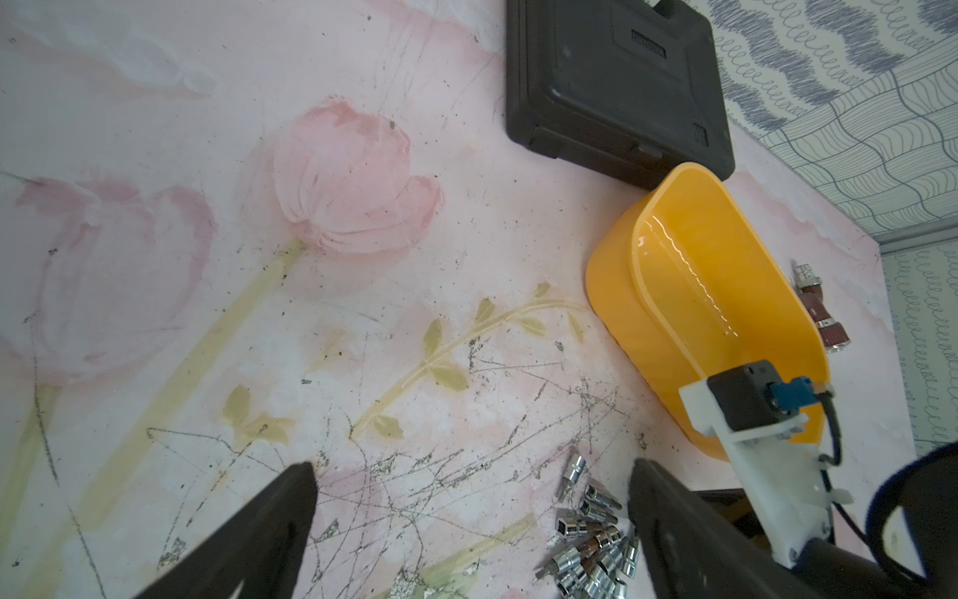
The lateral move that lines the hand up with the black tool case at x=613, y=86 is 113 mm to the right.
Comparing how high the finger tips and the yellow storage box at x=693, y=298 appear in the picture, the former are lower.
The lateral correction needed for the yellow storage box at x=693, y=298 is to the right.
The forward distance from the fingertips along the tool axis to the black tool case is 247 mm.
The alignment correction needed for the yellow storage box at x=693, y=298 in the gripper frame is 235 mm to the right and 79 mm down.
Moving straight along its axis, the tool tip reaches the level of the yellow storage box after 254 mm.
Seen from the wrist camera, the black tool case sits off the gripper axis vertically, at 104 mm up.
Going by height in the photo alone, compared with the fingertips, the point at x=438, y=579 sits lower.
